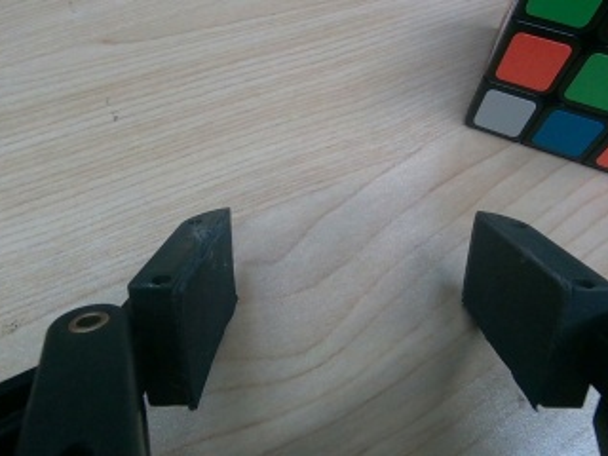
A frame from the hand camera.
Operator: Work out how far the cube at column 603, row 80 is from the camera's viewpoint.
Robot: About 10.0 cm.
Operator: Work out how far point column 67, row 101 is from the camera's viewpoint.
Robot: About 13.9 cm.
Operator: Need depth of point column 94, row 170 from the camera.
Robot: About 12.5 cm.
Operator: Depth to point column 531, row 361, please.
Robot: About 7.0 cm.
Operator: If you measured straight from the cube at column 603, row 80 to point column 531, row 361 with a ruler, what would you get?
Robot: About 7.6 cm.
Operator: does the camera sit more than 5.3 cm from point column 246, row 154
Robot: Yes.
